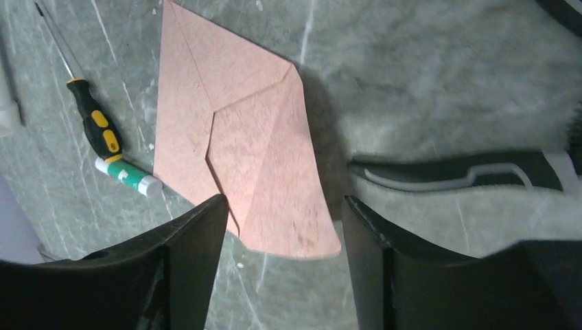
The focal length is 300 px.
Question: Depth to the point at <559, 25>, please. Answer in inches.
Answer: 4.6 in

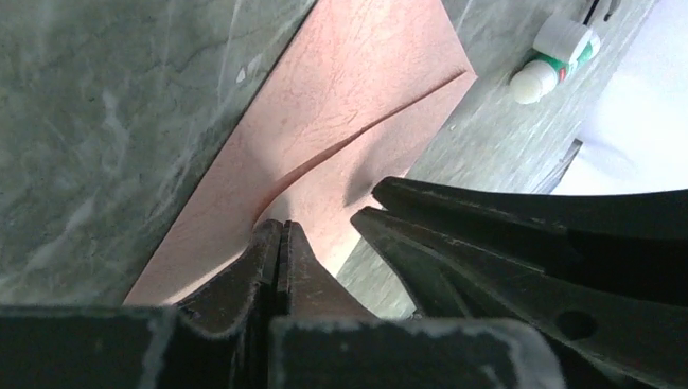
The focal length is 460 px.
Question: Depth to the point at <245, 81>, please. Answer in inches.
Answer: 4.1 in

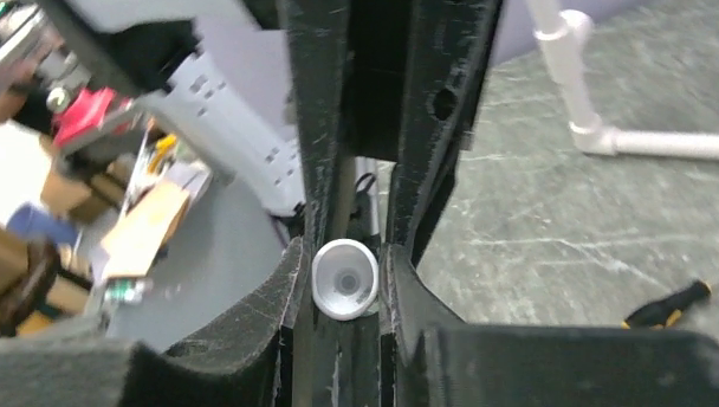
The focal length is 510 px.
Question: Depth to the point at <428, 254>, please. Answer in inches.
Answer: 25.3 in

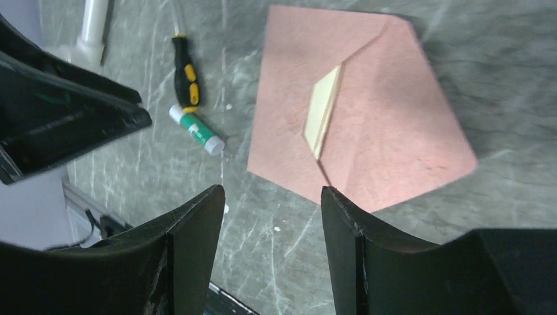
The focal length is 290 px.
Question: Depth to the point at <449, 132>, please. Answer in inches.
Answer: 7.7 in

